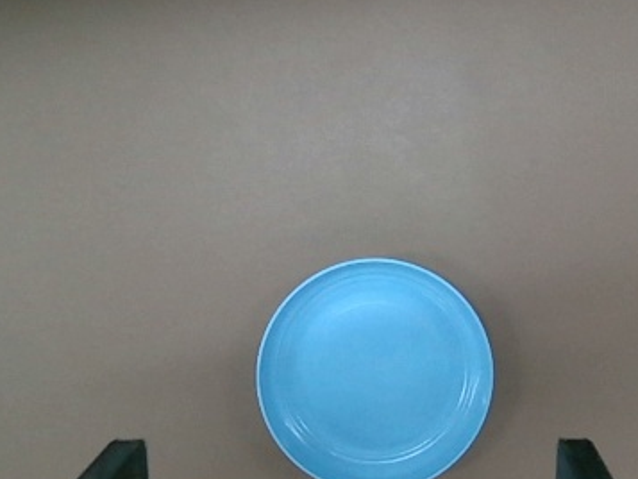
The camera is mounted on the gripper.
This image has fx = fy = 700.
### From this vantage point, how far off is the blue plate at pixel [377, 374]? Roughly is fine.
The distance from the camera to the blue plate at pixel [377, 374] is 61 centimeters.

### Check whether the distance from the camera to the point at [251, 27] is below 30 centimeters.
nope

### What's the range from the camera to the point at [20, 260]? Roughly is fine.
From the viewpoint of this photo, the point at [20, 260] is 63 centimeters away.

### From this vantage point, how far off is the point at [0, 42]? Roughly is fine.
Along the camera's viewing axis, the point at [0, 42] is 63 centimeters out.

